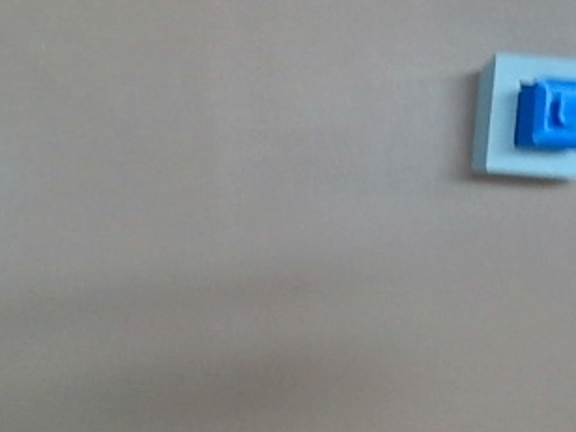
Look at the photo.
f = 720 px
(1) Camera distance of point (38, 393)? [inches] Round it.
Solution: It's about 27 inches away.
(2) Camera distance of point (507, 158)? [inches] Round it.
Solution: It's about 22 inches away.
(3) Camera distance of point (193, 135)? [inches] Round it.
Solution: It's about 26 inches away.
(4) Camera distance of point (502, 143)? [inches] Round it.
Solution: It's about 22 inches away.
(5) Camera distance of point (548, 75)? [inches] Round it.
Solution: It's about 22 inches away.
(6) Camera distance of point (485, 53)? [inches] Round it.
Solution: It's about 25 inches away.
